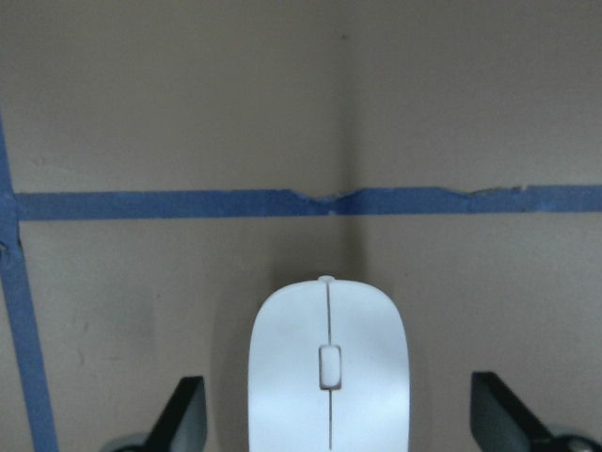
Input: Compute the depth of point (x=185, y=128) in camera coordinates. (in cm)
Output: 14.9 cm.
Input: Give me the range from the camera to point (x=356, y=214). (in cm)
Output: 15.8 cm.
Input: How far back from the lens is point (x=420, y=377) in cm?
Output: 17.5 cm.
